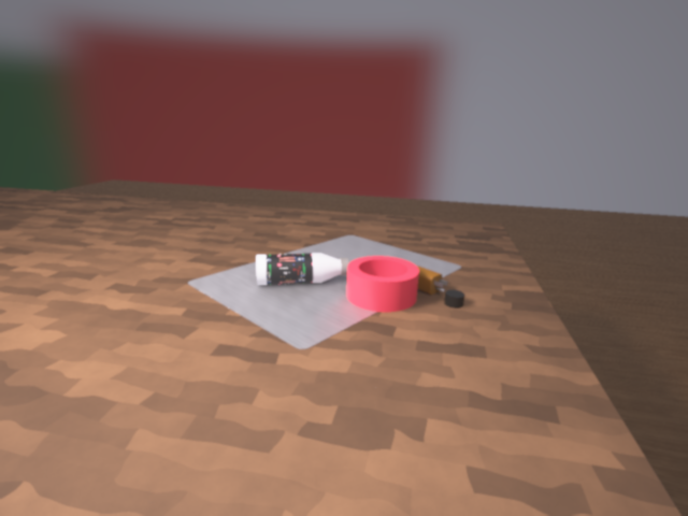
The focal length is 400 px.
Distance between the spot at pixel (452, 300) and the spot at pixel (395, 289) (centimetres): 9.5
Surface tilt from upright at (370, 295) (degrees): 0
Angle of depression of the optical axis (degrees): 20
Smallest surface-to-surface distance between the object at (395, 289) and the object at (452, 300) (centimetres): 4.3
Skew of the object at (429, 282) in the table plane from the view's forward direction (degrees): 42
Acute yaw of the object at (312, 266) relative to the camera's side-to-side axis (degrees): 9
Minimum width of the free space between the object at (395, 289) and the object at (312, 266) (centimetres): 1.4
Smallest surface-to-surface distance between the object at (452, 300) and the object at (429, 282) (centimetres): 1.0
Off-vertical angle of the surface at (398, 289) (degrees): 0
